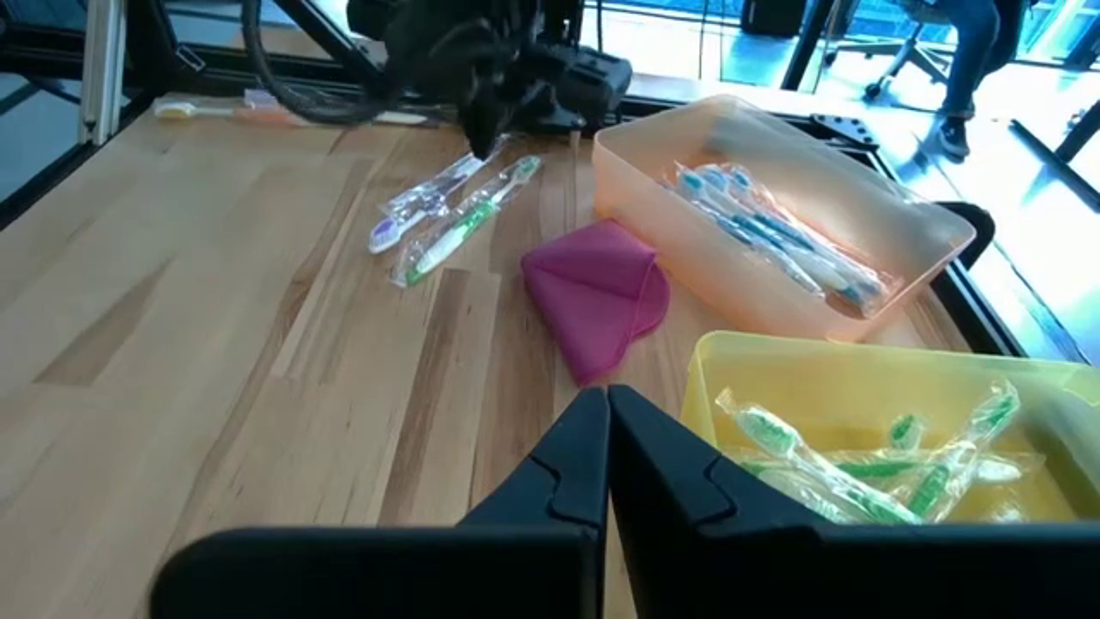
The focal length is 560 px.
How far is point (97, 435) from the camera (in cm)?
29.5
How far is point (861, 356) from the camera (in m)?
0.318
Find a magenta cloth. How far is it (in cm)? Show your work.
Location: (597, 284)
Opposite edges: (549, 322), (655, 266)
Apparent span = sqrt((655 - 549)^2 + (322 - 266)^2) = 120 px
Actual span: about 8.8 cm
Depth = focal length * actual span / apparent span = 560 * 8.8 / 120 = 41.1 cm
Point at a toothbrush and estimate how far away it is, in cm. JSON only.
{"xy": [487, 207], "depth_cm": 47.6}
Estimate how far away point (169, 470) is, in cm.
28.6
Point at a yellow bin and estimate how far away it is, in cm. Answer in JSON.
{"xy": [837, 387], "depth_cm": 32.7}
